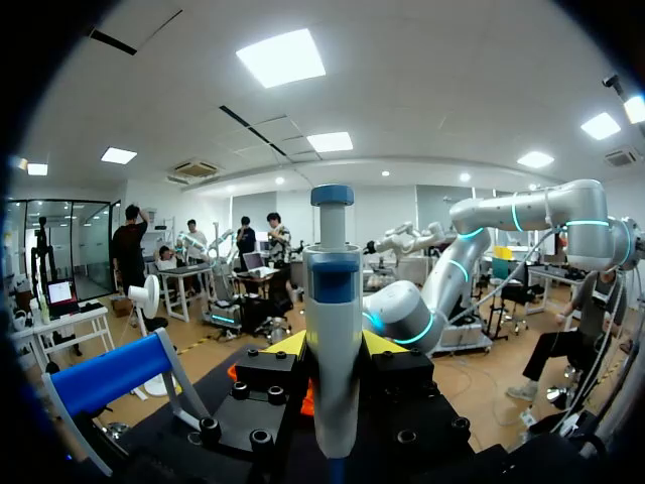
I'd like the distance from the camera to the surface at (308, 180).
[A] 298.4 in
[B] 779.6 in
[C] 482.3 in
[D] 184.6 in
D
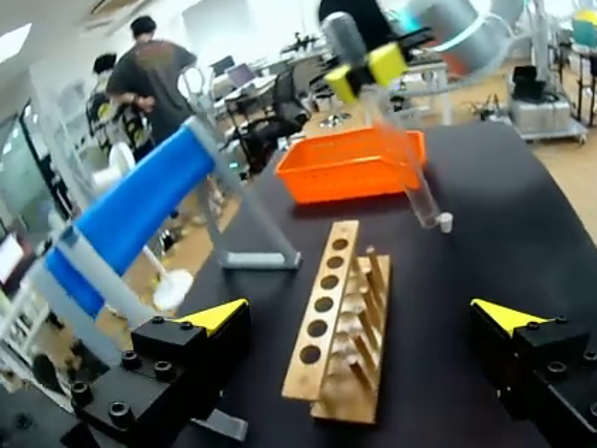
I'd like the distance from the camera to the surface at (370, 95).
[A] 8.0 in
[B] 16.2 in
A
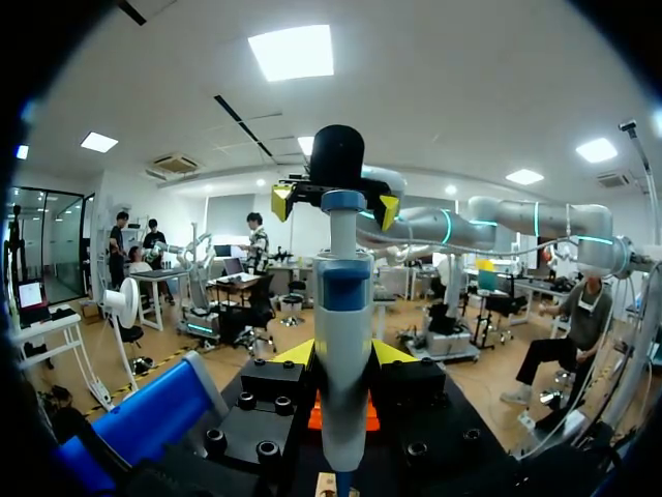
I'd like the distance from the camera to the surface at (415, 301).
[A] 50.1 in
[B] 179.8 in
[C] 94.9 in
B
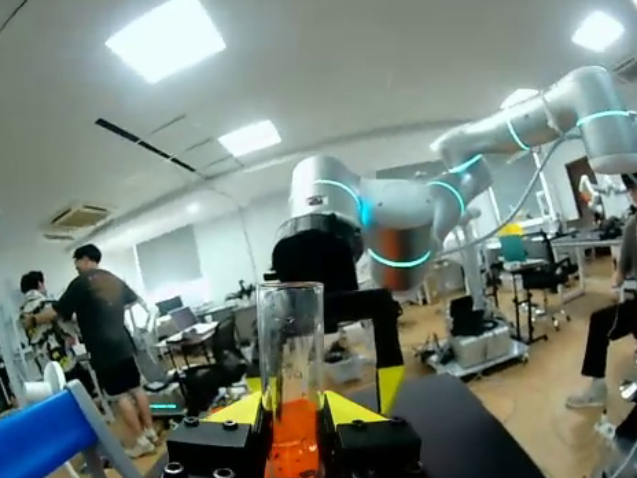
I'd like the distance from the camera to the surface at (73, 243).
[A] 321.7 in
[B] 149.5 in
B
